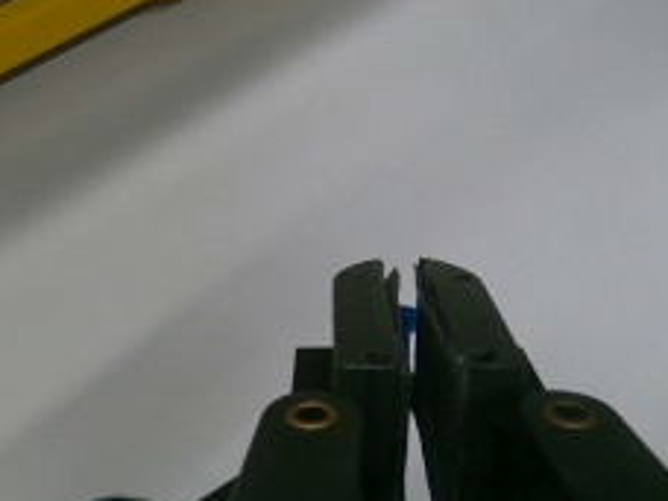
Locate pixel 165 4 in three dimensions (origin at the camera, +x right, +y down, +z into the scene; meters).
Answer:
(-0.065, -0.094, 0.248)

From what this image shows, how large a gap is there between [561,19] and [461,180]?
0.092 m

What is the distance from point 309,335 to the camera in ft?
0.579

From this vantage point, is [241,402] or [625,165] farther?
[625,165]

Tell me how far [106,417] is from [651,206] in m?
0.174

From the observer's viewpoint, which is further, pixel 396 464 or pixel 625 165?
pixel 625 165

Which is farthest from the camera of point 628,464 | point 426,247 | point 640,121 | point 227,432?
point 640,121

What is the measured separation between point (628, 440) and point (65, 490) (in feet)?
0.447

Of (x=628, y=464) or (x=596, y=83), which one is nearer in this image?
(x=628, y=464)

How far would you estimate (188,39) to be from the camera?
0.239m

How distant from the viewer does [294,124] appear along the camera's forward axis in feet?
0.714

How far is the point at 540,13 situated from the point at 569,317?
5.22 inches

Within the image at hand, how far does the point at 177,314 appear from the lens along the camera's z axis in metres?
0.179

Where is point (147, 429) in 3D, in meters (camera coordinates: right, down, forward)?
(-0.048, 0.046, 0.162)

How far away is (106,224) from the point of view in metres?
0.195

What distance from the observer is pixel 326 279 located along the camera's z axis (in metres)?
0.186

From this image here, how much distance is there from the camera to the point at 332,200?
0.201 m

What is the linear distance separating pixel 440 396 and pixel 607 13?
0.728 ft

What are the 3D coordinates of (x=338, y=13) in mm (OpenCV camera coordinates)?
(2, -91, 249)

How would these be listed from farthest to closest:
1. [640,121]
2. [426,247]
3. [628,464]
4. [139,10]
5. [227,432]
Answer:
1. [139,10]
2. [640,121]
3. [426,247]
4. [227,432]
5. [628,464]

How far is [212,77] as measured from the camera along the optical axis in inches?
9.00

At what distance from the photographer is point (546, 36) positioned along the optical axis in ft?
0.799

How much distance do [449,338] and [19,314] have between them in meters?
0.140
